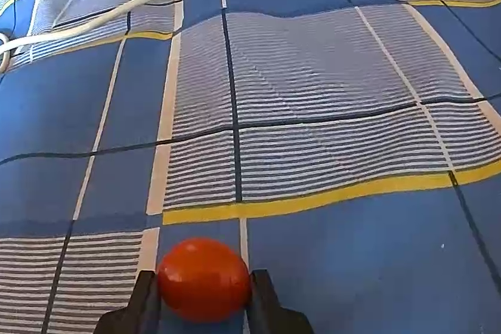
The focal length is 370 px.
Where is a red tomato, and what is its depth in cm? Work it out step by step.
Pixel: (202, 279)
Edges: (178, 243), (227, 316)
Apparent size = sqrt((227 - 178)^2 + (316 - 243)^2) = 88 px
Physical size: about 2.8 cm
Distance from the camera = focal length * physical size / apparent size = 370 * 2.8 / 88 = 11.8 cm
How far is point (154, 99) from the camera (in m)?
0.207
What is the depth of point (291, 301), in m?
0.118
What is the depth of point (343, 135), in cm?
15.9
